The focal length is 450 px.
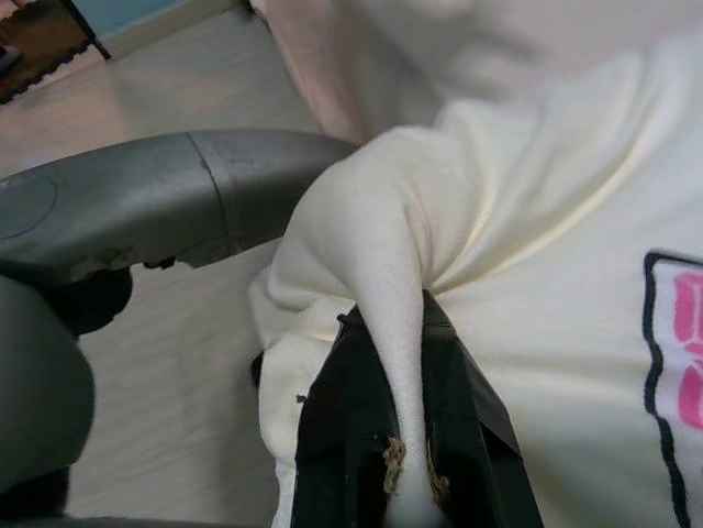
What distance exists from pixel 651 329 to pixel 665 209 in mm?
32

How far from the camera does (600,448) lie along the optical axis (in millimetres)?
87

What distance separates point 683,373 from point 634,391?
10 millimetres

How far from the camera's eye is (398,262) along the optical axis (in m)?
0.08

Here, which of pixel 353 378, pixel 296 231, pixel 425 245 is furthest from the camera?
pixel 296 231

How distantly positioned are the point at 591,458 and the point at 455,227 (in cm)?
5.5

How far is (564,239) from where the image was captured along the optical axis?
0.11 m

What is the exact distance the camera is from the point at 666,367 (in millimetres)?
90

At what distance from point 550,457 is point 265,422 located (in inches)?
2.47

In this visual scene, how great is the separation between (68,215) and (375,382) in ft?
0.77

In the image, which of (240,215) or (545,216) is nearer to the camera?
(545,216)

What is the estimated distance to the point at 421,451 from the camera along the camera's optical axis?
65 mm

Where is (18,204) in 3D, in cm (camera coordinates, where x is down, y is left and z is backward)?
(-2.9, 17.5, -23.3)

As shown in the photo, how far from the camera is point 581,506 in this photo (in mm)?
85

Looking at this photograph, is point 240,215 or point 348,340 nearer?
point 348,340

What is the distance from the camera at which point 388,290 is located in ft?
0.25

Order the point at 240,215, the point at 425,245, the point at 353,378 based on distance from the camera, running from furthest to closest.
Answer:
1. the point at 240,215
2. the point at 425,245
3. the point at 353,378

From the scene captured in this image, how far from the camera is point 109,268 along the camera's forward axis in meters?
0.26

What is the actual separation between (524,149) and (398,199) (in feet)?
0.16

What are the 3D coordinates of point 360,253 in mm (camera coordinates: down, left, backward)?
(-1, -2, -84)

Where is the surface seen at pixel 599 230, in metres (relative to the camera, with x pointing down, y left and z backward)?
(-0.007, -0.061, -0.110)

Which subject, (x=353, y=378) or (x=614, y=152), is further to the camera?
(x=614, y=152)

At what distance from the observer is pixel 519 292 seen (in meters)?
0.11
